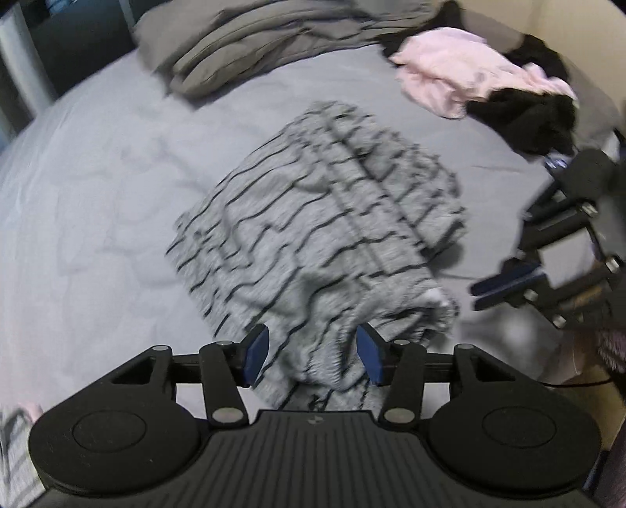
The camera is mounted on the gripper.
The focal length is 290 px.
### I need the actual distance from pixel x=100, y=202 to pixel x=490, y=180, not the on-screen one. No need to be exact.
0.58 m.

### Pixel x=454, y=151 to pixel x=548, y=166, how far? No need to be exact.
0.19 m.

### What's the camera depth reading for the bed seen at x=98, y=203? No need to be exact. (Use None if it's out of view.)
0.36 m.

